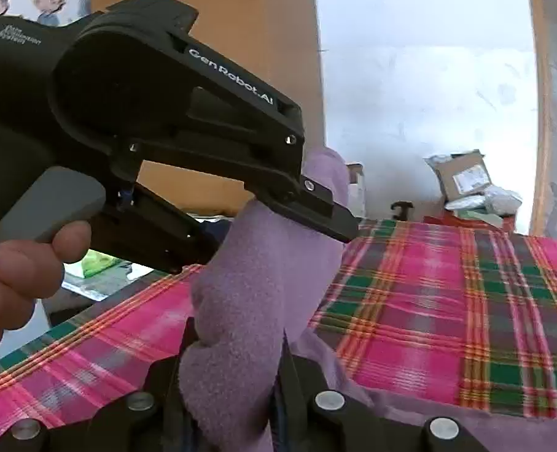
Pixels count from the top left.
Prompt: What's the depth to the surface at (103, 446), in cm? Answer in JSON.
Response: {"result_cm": 5.8}

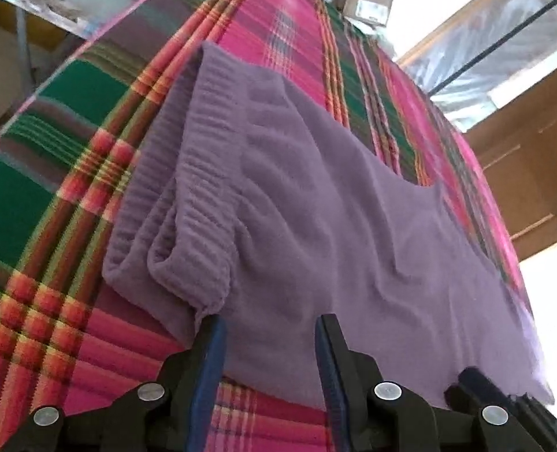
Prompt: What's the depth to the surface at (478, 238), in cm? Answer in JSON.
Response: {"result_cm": 45.7}

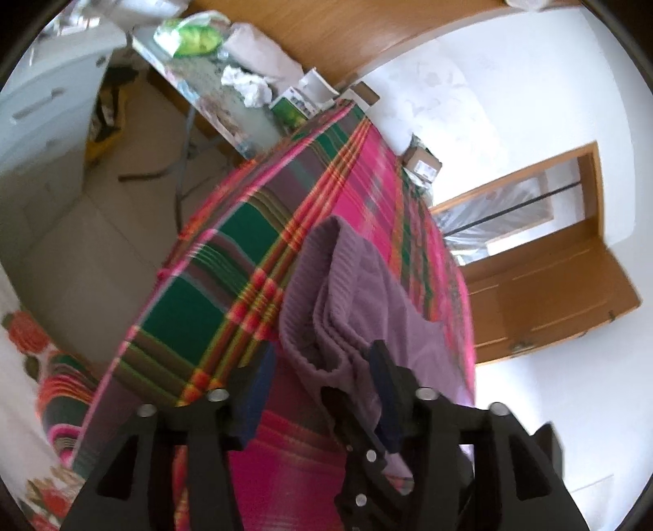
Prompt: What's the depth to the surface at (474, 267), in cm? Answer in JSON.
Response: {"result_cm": 200.5}

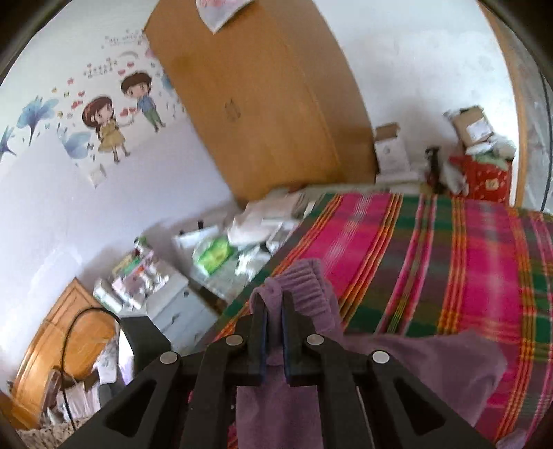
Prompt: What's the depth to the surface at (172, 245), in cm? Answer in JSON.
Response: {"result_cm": 118.0}

